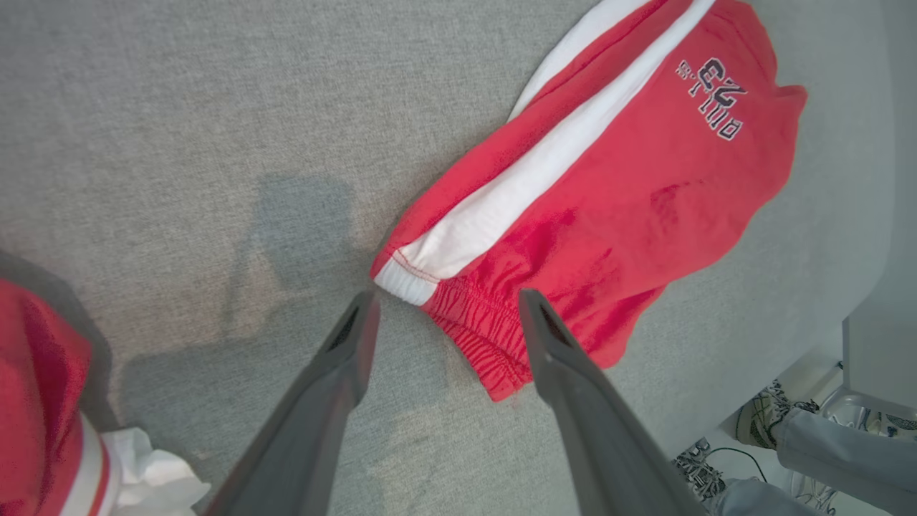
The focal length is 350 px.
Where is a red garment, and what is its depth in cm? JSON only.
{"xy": [608, 185], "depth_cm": 20.1}
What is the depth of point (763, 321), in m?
0.317
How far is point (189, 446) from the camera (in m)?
0.145
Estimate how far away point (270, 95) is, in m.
0.152
